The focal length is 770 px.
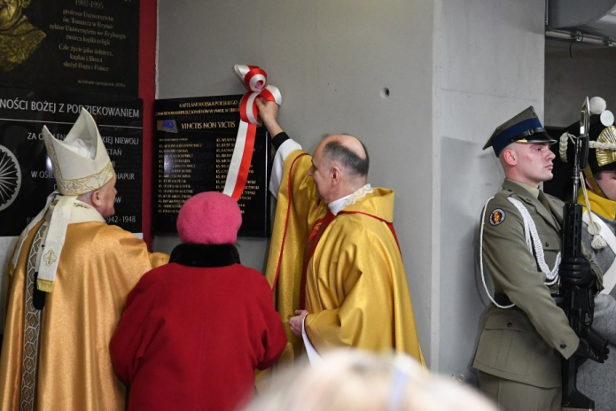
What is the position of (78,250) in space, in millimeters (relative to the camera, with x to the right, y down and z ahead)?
(-928, 181, 3103)

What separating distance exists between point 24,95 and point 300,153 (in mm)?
1400

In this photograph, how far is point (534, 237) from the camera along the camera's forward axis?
3.27 meters

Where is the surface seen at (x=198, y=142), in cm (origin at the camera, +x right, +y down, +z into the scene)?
(-59, -35, 418)

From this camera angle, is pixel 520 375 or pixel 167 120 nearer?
pixel 520 375

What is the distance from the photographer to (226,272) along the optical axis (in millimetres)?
2895

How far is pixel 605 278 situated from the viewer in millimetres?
3580

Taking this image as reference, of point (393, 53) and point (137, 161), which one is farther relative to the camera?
point (137, 161)

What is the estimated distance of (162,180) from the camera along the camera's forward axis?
170 inches

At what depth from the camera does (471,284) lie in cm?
362

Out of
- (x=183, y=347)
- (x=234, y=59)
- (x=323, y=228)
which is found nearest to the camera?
(x=183, y=347)

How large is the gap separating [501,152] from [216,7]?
1761 mm

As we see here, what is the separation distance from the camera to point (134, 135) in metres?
4.23

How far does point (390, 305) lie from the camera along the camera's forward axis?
124 inches

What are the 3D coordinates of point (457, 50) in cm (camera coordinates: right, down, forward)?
(69, -71, 355)

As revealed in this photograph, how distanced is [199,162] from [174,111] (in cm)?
35

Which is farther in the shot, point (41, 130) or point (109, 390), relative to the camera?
point (41, 130)

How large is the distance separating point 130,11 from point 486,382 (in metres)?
2.70

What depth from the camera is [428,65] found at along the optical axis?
3438mm

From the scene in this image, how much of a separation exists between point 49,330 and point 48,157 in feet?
3.64

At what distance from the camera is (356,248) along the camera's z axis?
3060 millimetres

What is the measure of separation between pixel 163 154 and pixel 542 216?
2.09 meters

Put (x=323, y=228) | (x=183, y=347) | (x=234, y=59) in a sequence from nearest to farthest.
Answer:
1. (x=183, y=347)
2. (x=323, y=228)
3. (x=234, y=59)
